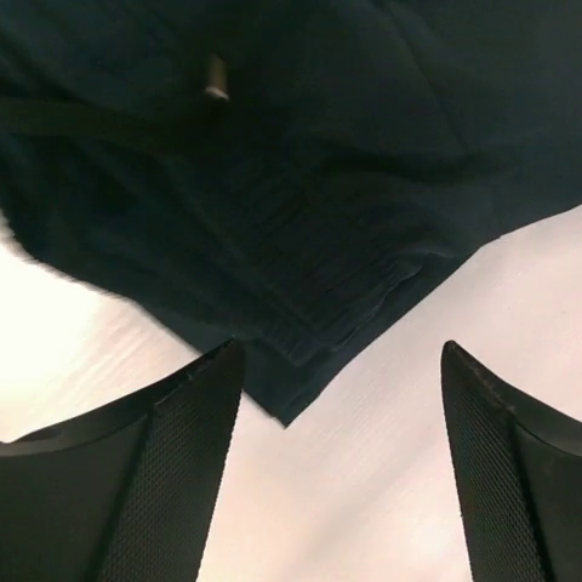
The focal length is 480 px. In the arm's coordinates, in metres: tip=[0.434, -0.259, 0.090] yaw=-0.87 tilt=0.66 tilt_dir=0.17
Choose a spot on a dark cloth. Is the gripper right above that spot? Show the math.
Dark cloth: pixel (327, 146)
Going straight down, the gripper lands at: (284, 282)
Error right in the picture ~ 0.008 m
Error up in the picture ~ 0.060 m
Picture right, in the arm's axes = (cos(yaw), sin(yaw)) = (cos(-0.87), sin(-0.87)) = (0.645, -0.764)
Picture up, in the arm's axes = (-sin(yaw), cos(yaw)) = (0.764, 0.645)
Move = error right * picture right + error up * picture up = 0.008 * (0.645, -0.764) + 0.060 * (0.764, 0.645) = (0.051, 0.033) m
Target = tip + move = (0.434, -0.259) + (0.051, 0.033) = (0.485, -0.226) m
Distance to move = sqrt(0.051**2 + 0.033**2) = 0.061 m
Lined up (within 0.02 m)? 0.061 >= 0.02, so no
